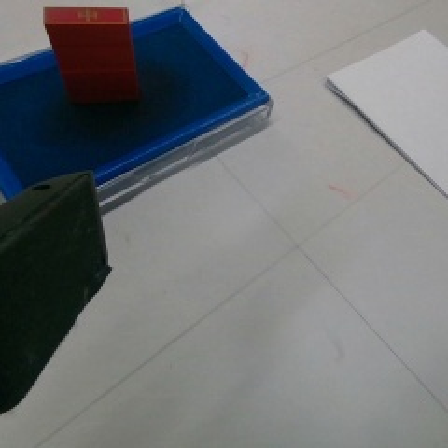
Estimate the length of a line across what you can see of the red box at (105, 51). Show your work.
Actual span ≈ 3.3 cm
Edges: (56, 58), (134, 47)
Apparent span = √((134 - 56)² + (58 - 47)²) = 79 px
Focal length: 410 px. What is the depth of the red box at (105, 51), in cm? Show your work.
Distance = focal length · actual span / apparent span = 410 · 3.3 / 79 = 17.1 cm
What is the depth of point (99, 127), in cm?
19.0
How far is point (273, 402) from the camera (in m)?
0.160
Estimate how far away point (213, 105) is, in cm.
20.8
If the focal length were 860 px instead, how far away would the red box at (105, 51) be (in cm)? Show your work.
Distance = focal length · actual span / apparent span = 860 · 3.3 / 79 = 35.9 cm
